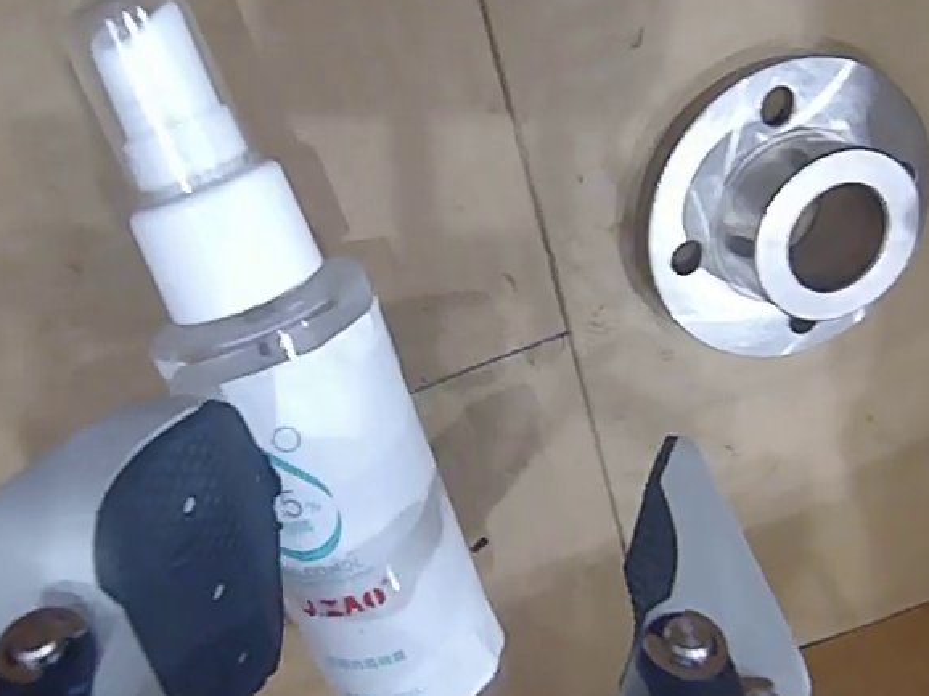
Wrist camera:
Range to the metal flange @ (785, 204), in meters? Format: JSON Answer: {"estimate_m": 0.135}
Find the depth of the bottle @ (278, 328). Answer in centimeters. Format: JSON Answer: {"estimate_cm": 11.4}
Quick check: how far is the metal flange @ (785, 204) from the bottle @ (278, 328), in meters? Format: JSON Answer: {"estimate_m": 0.092}
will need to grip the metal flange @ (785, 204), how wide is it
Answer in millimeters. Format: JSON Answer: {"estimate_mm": 60}
